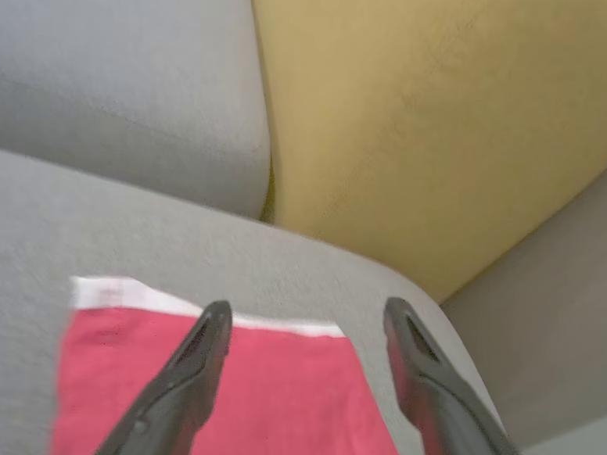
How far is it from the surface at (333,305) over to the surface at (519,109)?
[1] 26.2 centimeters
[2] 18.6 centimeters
1

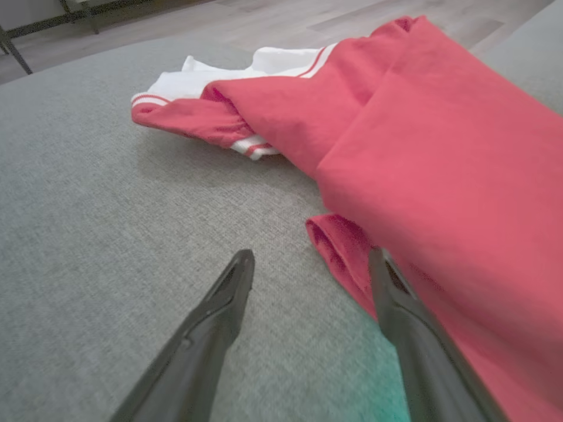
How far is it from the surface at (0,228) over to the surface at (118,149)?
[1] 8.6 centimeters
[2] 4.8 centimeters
1

